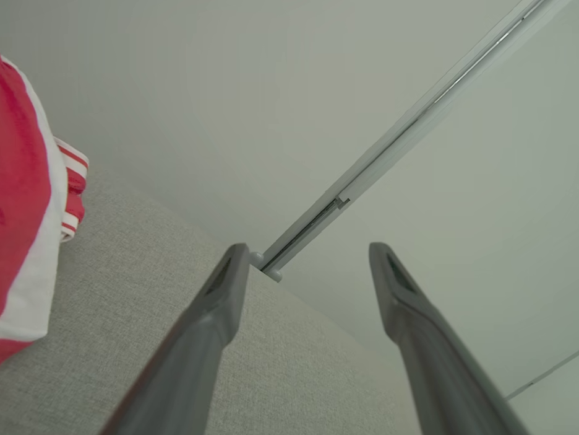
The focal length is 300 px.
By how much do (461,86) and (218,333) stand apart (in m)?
0.74

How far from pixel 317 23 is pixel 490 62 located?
37.5 cm

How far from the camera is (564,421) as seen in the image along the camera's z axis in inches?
35.18

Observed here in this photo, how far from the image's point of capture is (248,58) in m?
0.60

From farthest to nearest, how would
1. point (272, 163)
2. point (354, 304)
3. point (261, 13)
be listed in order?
point (354, 304), point (272, 163), point (261, 13)

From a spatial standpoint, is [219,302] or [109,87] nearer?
[219,302]

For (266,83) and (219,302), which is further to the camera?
(266,83)

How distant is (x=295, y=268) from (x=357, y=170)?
0.969ft

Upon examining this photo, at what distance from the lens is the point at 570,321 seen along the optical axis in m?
0.89

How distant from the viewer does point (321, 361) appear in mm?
376

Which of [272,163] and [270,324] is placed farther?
[272,163]

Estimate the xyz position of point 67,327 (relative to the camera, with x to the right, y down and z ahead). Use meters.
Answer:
(-0.144, 0.071, 0.199)

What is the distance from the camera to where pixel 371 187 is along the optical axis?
71.0 cm

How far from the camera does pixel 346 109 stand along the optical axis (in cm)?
64.8

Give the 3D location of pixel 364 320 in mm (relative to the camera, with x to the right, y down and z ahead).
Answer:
(223, 306, 865)

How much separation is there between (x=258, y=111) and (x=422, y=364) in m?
0.64

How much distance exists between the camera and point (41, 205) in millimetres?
176

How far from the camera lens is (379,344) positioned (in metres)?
0.90

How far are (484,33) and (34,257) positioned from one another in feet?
2.62

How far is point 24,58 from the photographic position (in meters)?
0.58

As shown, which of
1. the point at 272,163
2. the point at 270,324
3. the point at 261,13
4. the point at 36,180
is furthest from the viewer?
the point at 272,163

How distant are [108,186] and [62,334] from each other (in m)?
0.20

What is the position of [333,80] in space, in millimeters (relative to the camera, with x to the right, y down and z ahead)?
(90, -281, 624)
